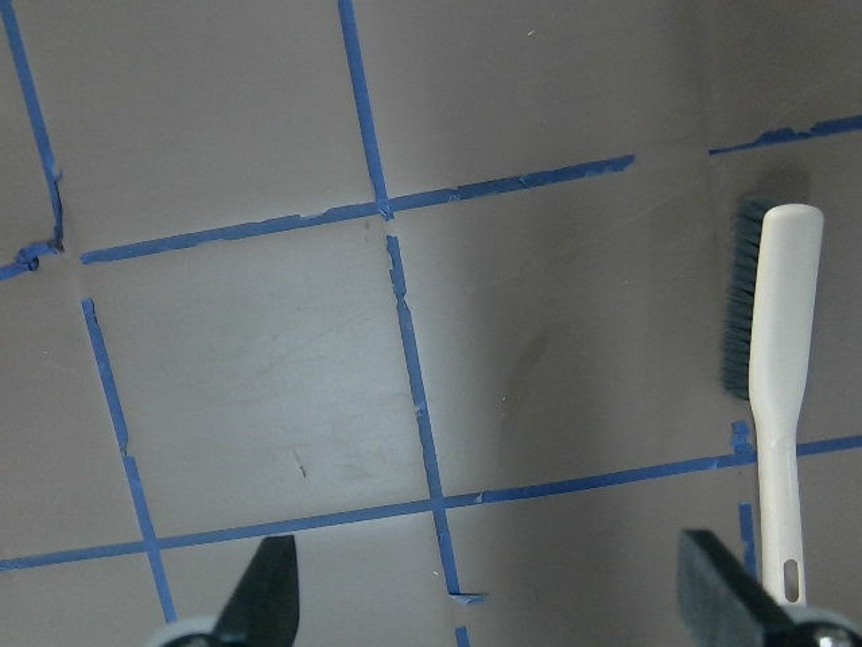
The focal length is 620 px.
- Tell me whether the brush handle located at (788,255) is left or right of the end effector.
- Right
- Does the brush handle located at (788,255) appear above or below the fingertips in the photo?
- Above
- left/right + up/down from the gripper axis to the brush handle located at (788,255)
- 215mm to the right and 75mm up
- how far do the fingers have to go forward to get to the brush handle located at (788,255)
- 257mm
